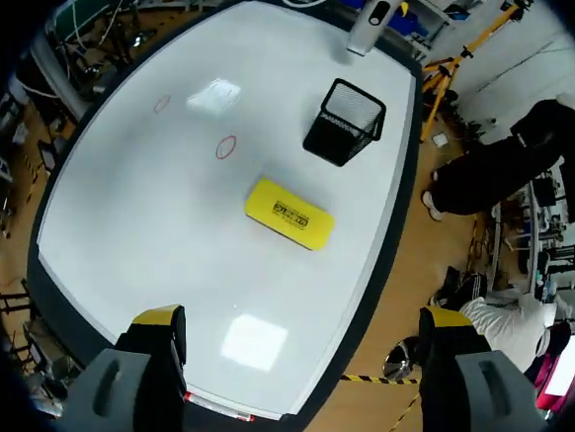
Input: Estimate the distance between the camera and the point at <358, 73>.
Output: 37.0 cm
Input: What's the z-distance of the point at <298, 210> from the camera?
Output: 25.6 cm
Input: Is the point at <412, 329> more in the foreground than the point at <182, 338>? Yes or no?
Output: no
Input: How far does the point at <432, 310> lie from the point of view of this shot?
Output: 7.2 cm
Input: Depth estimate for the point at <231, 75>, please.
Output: 30.7 cm
